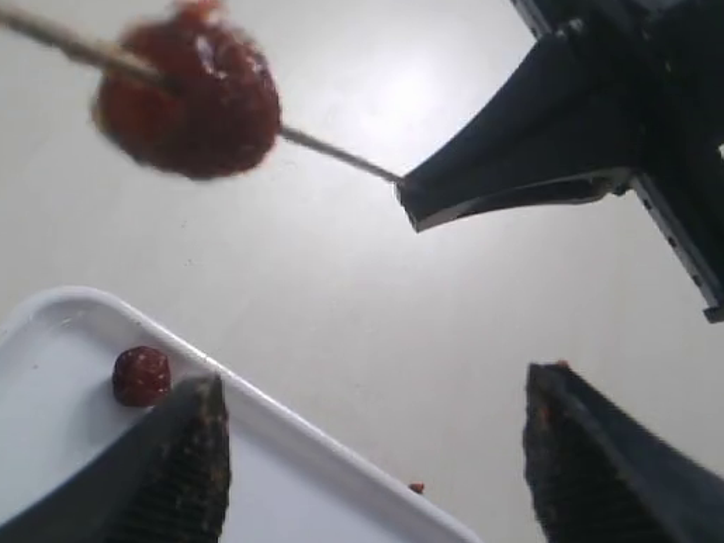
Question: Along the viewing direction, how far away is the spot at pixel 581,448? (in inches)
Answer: About 3.7 in.

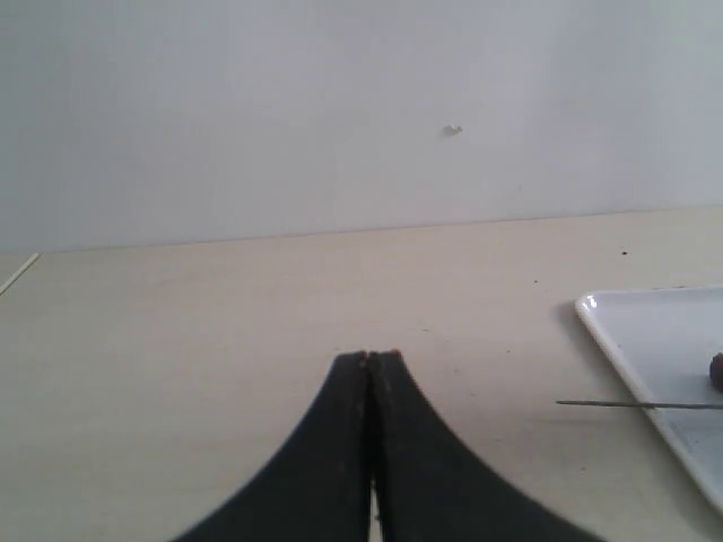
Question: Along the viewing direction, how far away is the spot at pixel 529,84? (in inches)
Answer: About 25.3 in.

